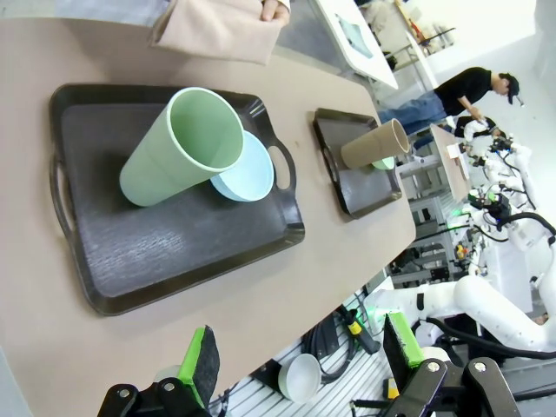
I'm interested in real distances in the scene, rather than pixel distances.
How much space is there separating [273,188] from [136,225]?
271 millimetres

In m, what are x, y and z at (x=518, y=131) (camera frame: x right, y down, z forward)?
(3.342, -1.335, 3.455)

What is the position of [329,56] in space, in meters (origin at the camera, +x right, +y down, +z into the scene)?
(0.487, -1.787, 2.965)

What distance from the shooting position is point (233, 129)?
1.016ft

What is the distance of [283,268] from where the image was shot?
54.6cm

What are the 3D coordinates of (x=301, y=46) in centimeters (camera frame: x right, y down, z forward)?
(16.3, -167.3, 261.2)

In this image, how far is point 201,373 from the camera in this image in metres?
0.11

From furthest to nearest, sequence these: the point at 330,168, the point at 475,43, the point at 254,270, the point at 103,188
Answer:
the point at 475,43 > the point at 330,168 > the point at 254,270 > the point at 103,188

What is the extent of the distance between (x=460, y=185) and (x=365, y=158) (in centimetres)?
225.1

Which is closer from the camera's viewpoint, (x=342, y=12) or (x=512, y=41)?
(x=342, y=12)

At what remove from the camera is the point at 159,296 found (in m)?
0.34

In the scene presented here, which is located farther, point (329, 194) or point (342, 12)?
point (342, 12)

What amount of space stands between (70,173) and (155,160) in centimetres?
13.2

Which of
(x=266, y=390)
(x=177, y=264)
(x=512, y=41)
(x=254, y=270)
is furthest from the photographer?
(x=512, y=41)

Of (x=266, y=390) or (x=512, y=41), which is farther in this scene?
(x=512, y=41)

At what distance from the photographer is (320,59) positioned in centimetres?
280.0

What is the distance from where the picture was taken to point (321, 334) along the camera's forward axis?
2.587 feet

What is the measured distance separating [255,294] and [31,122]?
15.84 inches

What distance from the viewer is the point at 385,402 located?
2.263 feet

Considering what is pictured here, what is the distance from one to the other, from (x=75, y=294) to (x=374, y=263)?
2.328 feet

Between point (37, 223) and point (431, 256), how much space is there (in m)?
3.18

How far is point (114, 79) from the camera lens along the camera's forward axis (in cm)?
36.2

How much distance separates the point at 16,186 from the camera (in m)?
0.25
